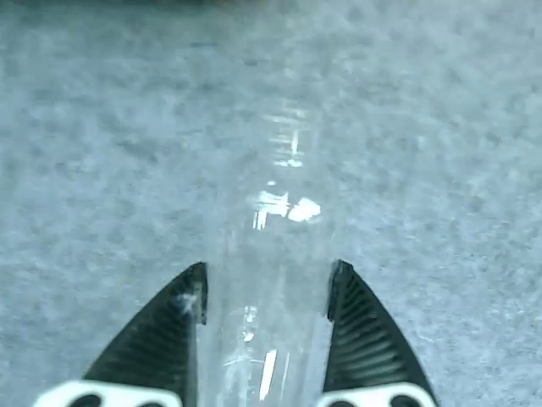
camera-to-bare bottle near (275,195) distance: 190 millimeters.
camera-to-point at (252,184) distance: 188 millimeters.
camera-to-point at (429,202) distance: 195 millimeters.
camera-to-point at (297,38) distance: 172 millimeters.
